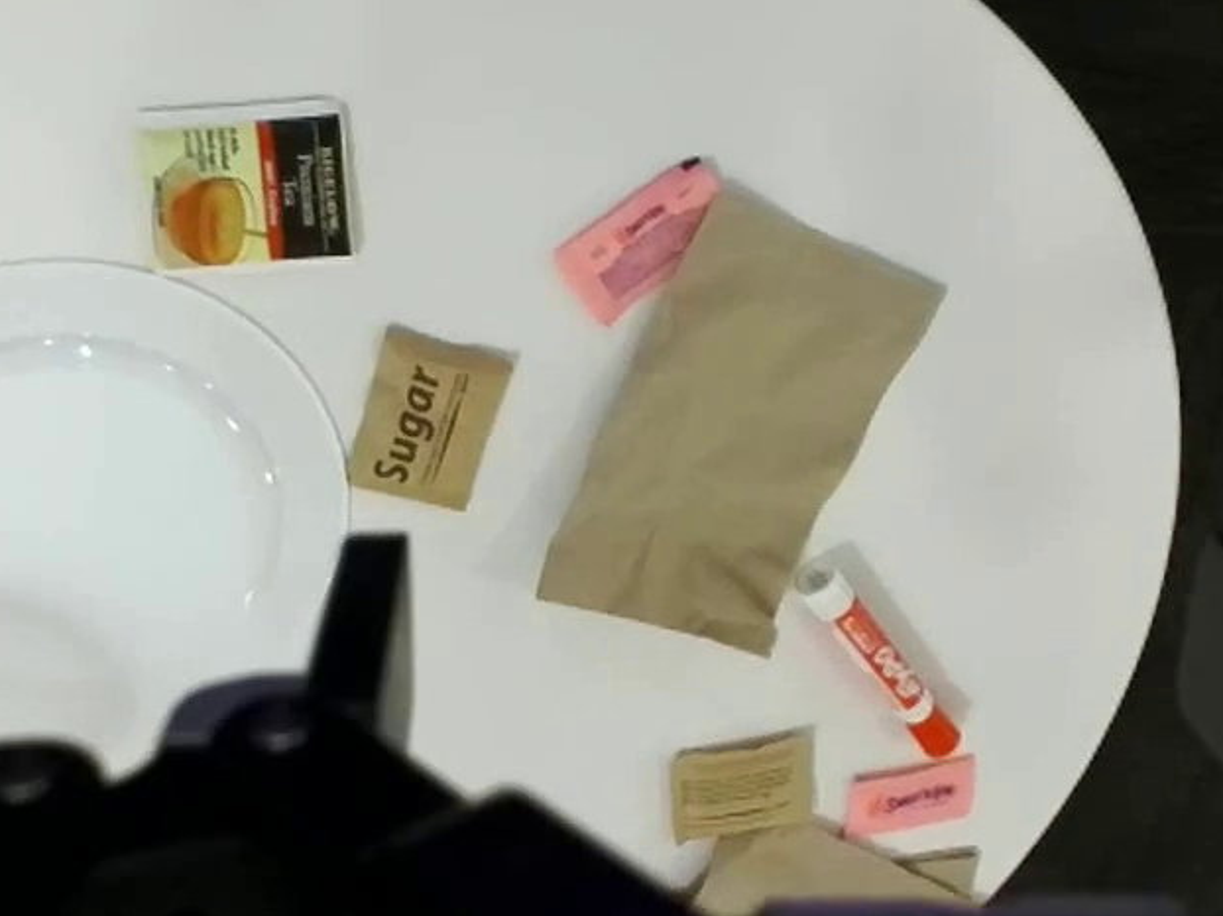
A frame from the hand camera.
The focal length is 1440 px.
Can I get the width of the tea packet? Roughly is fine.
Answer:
My estimate is 0.06 m.
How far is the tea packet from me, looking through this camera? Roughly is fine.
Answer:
Close to 0.47 m.
